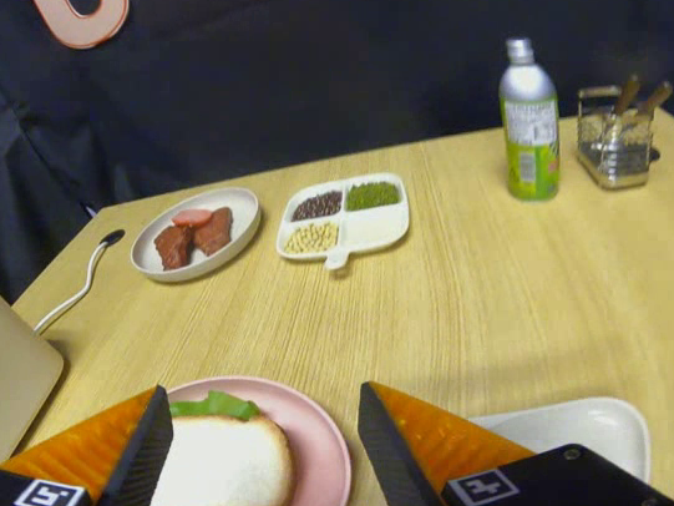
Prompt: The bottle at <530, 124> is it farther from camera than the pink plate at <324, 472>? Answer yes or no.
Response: Yes

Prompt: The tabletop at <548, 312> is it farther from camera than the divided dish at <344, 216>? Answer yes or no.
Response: No

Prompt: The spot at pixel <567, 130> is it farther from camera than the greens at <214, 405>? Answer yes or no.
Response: Yes

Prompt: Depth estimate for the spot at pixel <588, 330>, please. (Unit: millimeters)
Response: Around 285 millimeters.

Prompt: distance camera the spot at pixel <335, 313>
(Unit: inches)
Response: It's roughly 15.3 inches from the lens.

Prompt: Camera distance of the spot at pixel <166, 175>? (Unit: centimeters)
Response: 92.9 centimeters from the camera.

